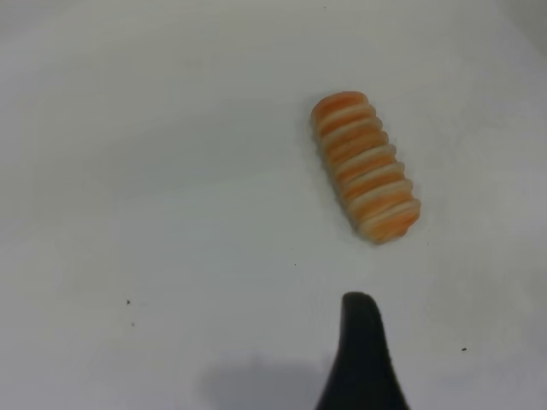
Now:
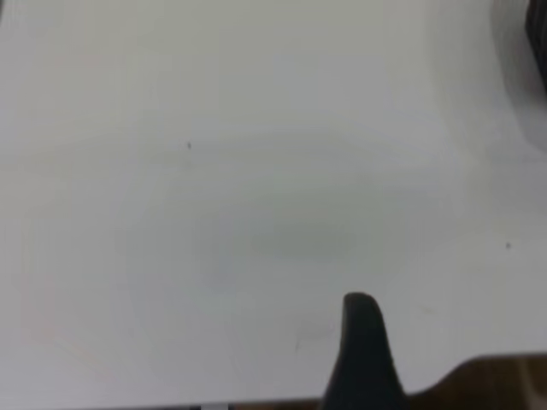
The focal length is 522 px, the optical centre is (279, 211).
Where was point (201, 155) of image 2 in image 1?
[141, 308]
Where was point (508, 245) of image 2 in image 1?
[463, 348]
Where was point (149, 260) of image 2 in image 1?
out of view
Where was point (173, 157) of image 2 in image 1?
[111, 318]
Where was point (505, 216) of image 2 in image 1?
[456, 316]
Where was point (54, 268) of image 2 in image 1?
out of view
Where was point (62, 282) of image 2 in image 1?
out of view
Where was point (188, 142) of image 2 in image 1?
[124, 296]
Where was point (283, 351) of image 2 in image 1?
out of view
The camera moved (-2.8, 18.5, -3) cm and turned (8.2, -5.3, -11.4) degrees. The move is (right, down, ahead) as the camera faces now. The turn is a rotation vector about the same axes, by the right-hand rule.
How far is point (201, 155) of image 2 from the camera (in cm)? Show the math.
In image 1: (141, 308)
Lens distortion: small
Corrected for the turn = (141, 308) rotated by (-8.2, 5.3, 11.4) degrees = (164, 359)
Parallax in y = 359 − 155 = 204 px
Pixels from centre = 359 − 211 = 148 px
Depth = (focal length × move down − pixels from centre × move ahead) / parallax = (522 × 18.5 − 148 × (-3)) / 204 = (9657 − (-444)) / 204 = 10101 / 204 = 49.5 cm
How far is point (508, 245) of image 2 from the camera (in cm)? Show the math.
In image 1: (463, 348)
Lens distortion: small
Corrected for the turn = (463, 348) rotated by (-8.2, 5.3, 11.4) degrees = (489, 481)
Parallax in y = 481 − 245 = 236 px
Pixels from centre = 481 − 211 = 270 px
Depth = (focal length × move down − pixels from centre × move ahead) / parallax = (522 × 18.5 − 270 × (-3)) / 236 = (9657 − (-810)) / 236 = 10467 / 236 = 44.4 cm
